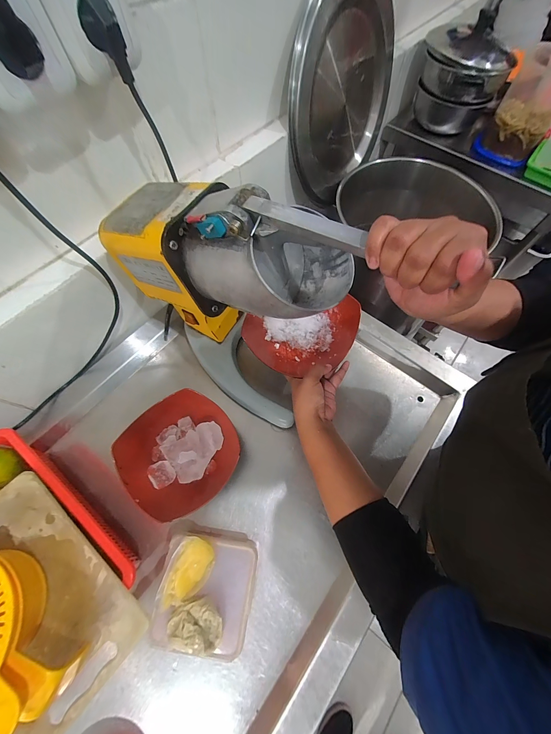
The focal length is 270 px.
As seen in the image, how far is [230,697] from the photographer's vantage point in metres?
0.359

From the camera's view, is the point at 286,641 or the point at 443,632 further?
the point at 286,641

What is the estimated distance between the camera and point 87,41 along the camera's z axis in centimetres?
27.2

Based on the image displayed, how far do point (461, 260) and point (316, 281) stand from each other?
0.185 meters

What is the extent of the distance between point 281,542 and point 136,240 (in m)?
0.459

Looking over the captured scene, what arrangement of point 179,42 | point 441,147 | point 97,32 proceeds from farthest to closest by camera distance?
point 441,147
point 179,42
point 97,32

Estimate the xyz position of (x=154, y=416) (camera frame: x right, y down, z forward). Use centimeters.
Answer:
(-20.2, 8.4, 46.2)

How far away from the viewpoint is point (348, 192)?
0.850m

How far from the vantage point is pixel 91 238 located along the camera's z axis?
1.390 ft

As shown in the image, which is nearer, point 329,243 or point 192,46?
point 329,243

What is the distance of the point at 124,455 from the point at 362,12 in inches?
38.89

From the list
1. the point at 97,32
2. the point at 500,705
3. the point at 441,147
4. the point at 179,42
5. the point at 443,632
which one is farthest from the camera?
the point at 441,147

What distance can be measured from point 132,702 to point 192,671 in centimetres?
7.8

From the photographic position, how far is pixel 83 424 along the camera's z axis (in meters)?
0.497

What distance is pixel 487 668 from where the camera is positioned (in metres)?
0.152

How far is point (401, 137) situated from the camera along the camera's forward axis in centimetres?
87.3

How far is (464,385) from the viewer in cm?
49.4

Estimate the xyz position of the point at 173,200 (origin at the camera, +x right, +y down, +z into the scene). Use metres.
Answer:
(-0.119, -0.195, 0.320)

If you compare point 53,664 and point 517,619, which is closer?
point 517,619

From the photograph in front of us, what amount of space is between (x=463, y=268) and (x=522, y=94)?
1091 millimetres

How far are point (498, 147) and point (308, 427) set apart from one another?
1.019 m

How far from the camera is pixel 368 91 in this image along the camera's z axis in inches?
32.25

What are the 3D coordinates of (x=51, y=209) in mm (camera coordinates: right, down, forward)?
(-306, -216, 380)
